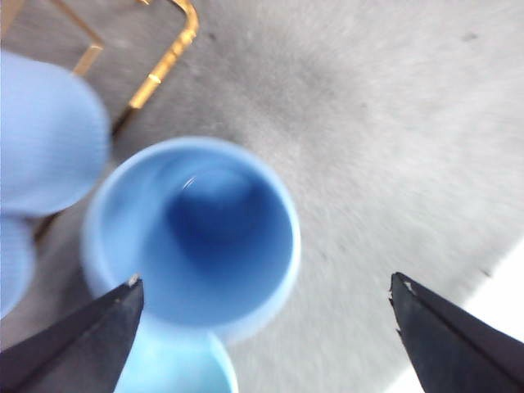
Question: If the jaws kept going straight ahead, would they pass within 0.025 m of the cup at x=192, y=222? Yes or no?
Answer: No

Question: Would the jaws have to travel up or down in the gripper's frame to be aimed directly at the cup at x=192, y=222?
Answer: Down

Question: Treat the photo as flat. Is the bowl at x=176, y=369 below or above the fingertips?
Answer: Below

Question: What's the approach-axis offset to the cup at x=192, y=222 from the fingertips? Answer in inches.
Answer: 4.9 in

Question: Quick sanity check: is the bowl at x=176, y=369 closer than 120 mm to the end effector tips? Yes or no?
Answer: No

